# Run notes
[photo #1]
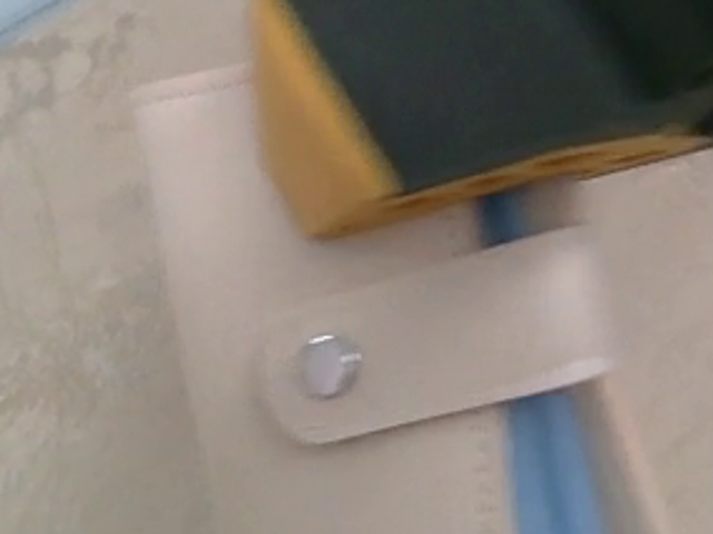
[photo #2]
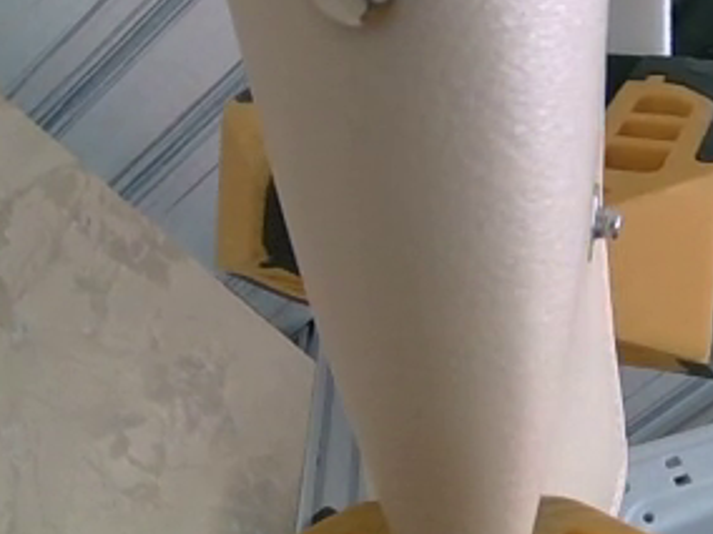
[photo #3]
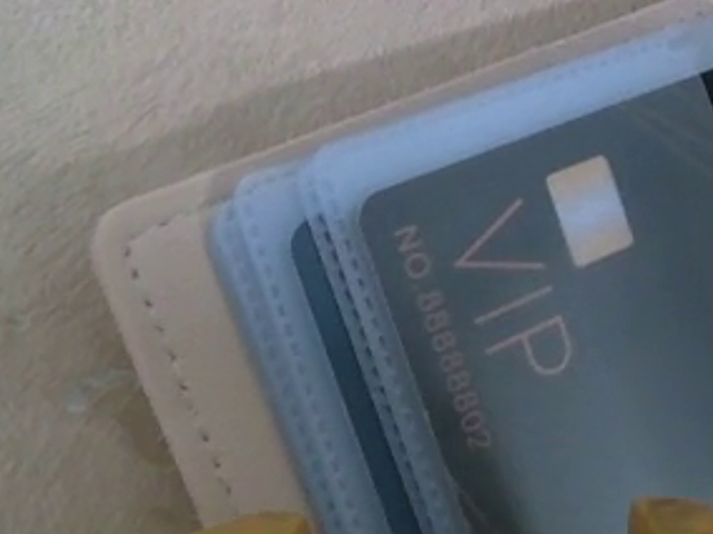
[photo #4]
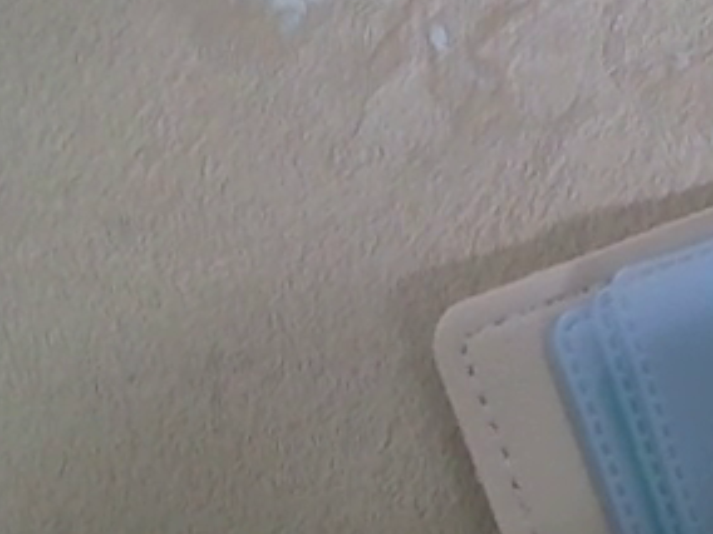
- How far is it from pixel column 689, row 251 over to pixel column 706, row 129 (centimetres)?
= 1.4
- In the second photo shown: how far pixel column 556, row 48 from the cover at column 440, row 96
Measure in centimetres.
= 0.9
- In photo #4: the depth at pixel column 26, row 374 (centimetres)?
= 11.7
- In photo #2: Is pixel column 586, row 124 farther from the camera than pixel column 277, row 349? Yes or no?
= no
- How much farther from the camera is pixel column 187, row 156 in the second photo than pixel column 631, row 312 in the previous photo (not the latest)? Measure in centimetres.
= 62.5
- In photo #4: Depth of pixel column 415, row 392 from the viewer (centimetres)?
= 10.9
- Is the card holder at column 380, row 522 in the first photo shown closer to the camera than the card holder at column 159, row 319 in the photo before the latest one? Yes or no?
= no
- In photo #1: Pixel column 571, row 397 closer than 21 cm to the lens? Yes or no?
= yes
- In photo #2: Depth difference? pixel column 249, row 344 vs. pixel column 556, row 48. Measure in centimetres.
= 61.9
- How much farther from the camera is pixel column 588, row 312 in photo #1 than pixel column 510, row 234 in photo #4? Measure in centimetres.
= 3.1
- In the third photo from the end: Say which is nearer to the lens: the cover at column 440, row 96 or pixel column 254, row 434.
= cover at column 440, row 96
